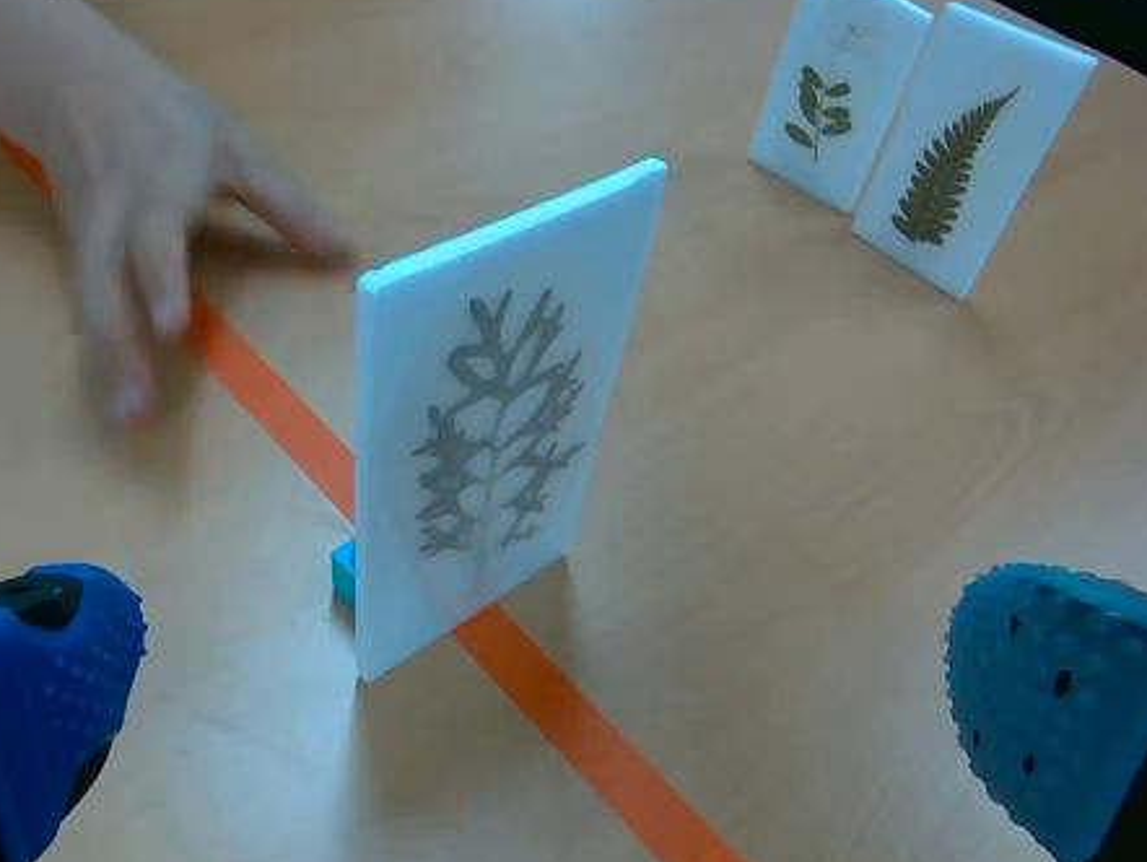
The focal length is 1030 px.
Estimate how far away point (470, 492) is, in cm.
29.0
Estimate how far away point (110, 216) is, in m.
0.372
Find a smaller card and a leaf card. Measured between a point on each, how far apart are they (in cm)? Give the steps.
Smaller card: at (852, 48), depth ≈ 46.1 cm
Leaf card: at (494, 333), depth ≈ 24.7 cm
Difference across the image ≈ 24.7 cm
Depth difference = 46.1 - 24.7 = 21.4 cm
Straight-line distance = √(difference across the image² + depth difference²) = √(24.7² + 21.4²) = 32.7 cm
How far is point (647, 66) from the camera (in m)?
0.560
